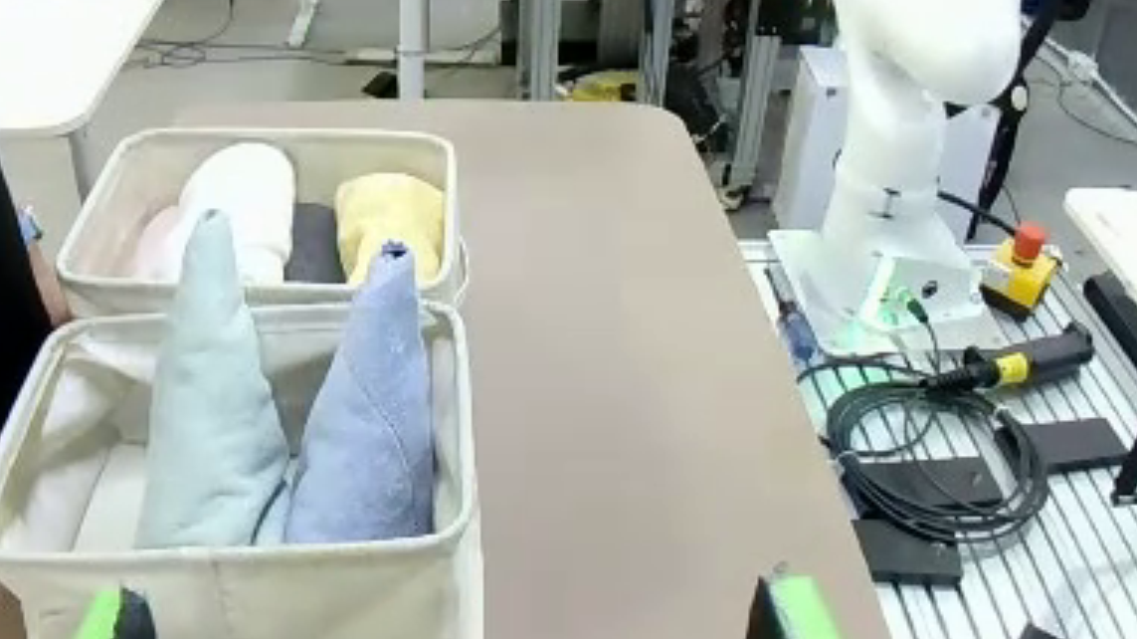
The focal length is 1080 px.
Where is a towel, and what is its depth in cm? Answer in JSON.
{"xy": [380, 207], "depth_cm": 85.9}
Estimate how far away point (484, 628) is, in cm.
65.4
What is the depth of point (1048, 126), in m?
3.433
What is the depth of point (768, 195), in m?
2.867
